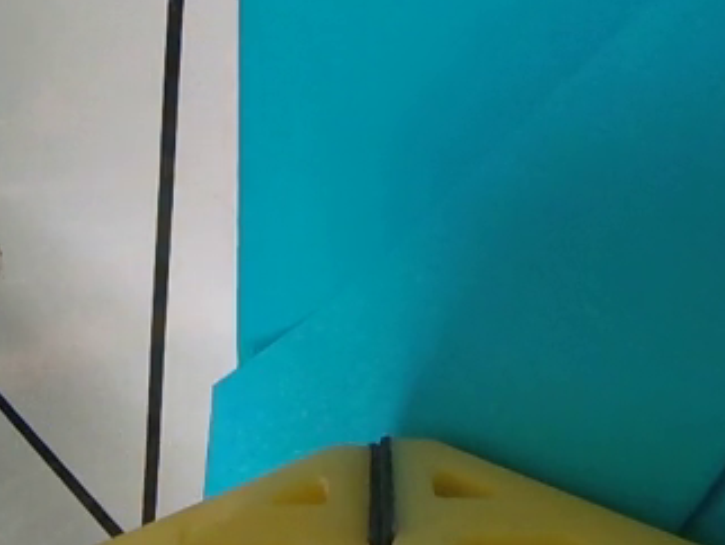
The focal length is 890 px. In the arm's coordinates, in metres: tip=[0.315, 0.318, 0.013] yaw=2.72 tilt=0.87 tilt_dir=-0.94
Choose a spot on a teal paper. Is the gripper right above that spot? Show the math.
Teal paper: at (595, 316)
Where the gripper would land: (418, 476)
Error right in the picture ≈ 0.023 m
Error up in the picture ≈ 0.021 m
Picture right, in the arm's axes = (cos(yaw), sin(yaw)) = (cos(2.72), sin(2.72)) = (-0.912, 0.409)
Picture up, in the arm's axes = (-sin(yaw), cos(yaw)) = (-0.409, -0.912)
Move = error right · picture right + error up · picture up = 0.023 · (-0.912, 0.409) + 0.021 · (-0.409, -0.912) = (-0.030, -0.010) m
New position = tip + move = (0.315, 0.318) + (-0.030, -0.010) = (0.285, 0.308) m
Length of the move = √((-0.030)² + (-0.010)²) = 0.032 m
Lined up (within 0.02 m)? 0.032 ≥ 0.02, so no
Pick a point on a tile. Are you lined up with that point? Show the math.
Tile: at (48, 23)
Where the gripper would land: (418, 476)
Error right in the picture ≈ -0.084 m
Error up in the picture ≈ 0.055 m
Picture right, in the arm's axes = (cos(yaw), sin(yaw)) = (cos(2.72), sin(2.72)) = (-0.912, 0.409)
Picture up, in the arm's axes = (-sin(yaw), cos(yaw)) = (-0.409, -0.912)
Move = error right · picture right + error up · picture up = -0.084 · (-0.912, 0.409) + 0.055 · (-0.409, -0.912) = (0.054, -0.085) m
New position = tip + move = (0.315, 0.318) + (0.054, -0.085) = (0.369, 0.233) m
Length of the move = √(0.054² + (-0.085)²) = 0.101 m
Lined up (within 0.02 m)? 0.101 ≥ 0.02, so no
